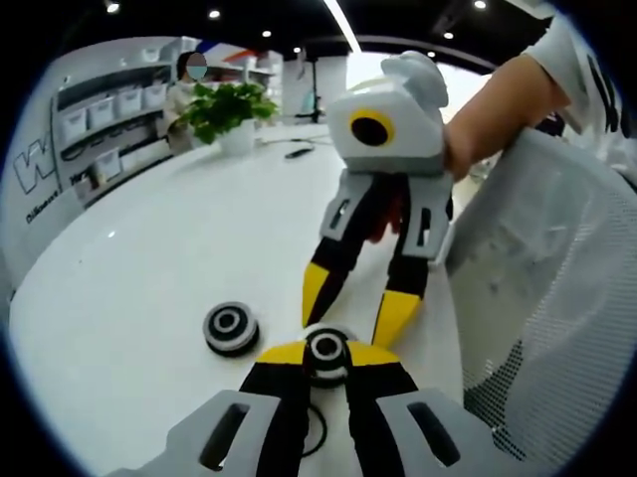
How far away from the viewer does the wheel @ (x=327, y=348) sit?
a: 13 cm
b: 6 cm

a

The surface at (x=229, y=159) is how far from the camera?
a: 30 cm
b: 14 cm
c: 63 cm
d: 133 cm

c

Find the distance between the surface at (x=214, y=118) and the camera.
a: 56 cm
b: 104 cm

a

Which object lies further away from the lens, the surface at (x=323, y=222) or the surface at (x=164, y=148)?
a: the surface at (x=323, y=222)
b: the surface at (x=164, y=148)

b

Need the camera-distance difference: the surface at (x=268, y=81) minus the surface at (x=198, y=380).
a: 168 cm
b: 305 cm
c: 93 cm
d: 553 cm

b

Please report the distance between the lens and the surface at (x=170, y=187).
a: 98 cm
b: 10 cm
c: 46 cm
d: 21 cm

c

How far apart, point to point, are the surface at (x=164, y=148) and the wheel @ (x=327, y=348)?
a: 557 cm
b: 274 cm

b

